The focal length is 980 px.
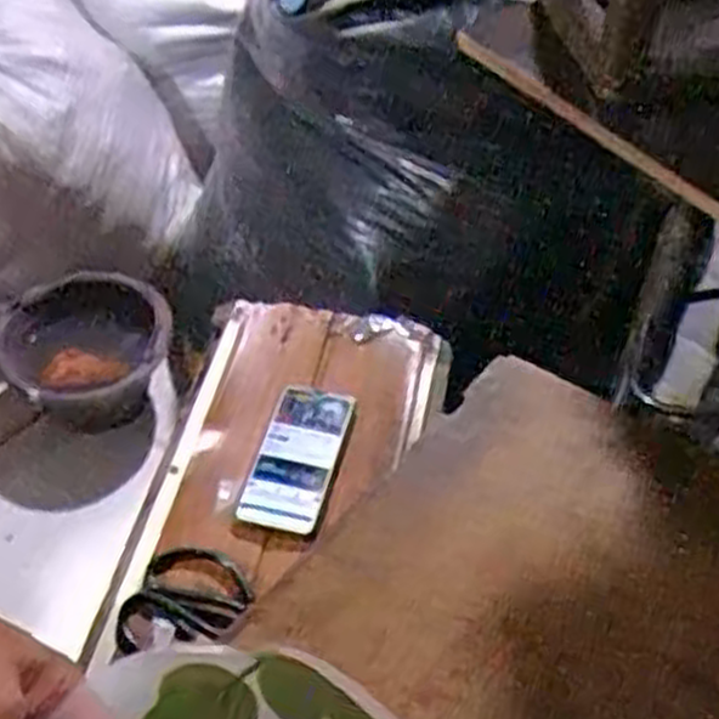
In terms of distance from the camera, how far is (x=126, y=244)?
1.608m

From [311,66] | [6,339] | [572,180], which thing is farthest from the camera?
[6,339]

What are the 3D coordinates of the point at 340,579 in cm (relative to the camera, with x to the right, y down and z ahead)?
(-1.1, 13.8, 61.0)

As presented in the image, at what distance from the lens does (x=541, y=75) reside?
3.242 feet

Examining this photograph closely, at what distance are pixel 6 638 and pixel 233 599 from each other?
38.3 centimetres

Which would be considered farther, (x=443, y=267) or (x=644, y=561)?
(x=443, y=267)

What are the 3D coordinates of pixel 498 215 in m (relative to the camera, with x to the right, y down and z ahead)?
(0.172, -0.175, 1.190)

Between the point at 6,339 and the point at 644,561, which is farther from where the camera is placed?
the point at 6,339

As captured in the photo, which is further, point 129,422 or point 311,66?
point 129,422

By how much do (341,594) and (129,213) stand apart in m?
1.136

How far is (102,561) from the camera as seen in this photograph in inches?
61.58

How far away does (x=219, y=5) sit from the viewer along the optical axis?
1707 mm

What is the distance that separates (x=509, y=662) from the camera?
1.898ft

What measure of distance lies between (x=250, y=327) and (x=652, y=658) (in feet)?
1.816

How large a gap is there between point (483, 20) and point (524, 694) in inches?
28.78

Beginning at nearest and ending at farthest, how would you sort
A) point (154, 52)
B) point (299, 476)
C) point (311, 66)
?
point (299, 476) → point (311, 66) → point (154, 52)

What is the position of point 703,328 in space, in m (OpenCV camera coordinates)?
(0.546, -0.048, 1.511)

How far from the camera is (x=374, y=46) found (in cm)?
114.3

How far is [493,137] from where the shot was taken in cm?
110.0

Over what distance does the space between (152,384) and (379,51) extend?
0.725 meters

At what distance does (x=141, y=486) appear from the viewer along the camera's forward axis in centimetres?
158.3

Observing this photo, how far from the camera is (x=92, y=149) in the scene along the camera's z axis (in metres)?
1.578

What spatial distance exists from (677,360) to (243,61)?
0.838 meters
